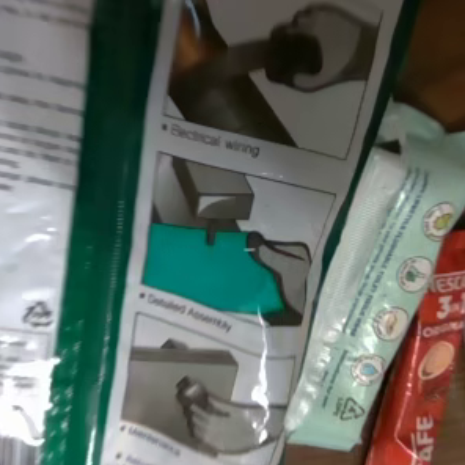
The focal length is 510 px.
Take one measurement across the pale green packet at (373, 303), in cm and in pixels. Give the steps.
Actual span ≈ 12.2 cm
Edges: (320, 444), (441, 127)
Span in the image = sqrt((441 - 320)^2 + (444 - 127)^2) = 339 px
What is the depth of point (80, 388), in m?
0.158
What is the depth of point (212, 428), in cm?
15.3
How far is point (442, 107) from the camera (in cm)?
17.6
